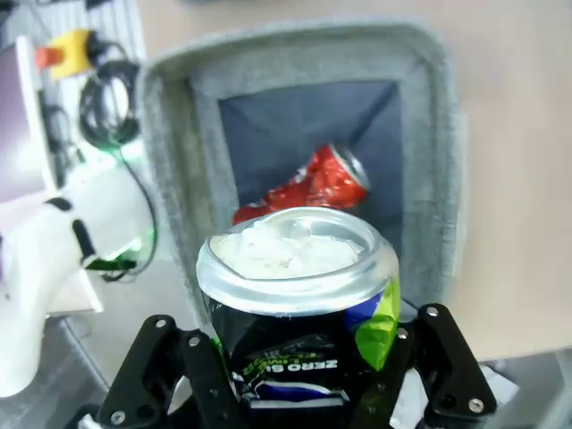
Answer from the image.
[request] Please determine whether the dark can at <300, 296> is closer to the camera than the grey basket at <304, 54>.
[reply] Yep
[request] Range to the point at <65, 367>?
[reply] 170.5 centimeters
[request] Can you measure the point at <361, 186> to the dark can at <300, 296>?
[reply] 16.7 centimeters
